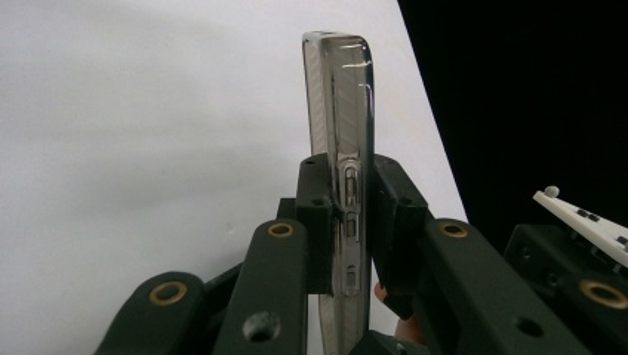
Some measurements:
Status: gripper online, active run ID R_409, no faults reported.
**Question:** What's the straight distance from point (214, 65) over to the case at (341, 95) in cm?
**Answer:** approx. 16.3 cm

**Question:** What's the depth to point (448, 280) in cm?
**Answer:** approx. 5.8 cm

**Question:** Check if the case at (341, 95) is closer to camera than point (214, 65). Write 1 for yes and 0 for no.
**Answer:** 1

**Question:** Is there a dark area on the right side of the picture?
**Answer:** Yes, the upper right of the picture is black.

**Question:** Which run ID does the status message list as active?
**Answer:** R_409

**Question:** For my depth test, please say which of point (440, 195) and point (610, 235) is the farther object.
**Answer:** point (440, 195)

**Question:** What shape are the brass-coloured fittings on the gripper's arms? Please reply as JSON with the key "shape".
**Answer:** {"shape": "round ring"}

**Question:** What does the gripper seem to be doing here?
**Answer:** Holding a thin item upright

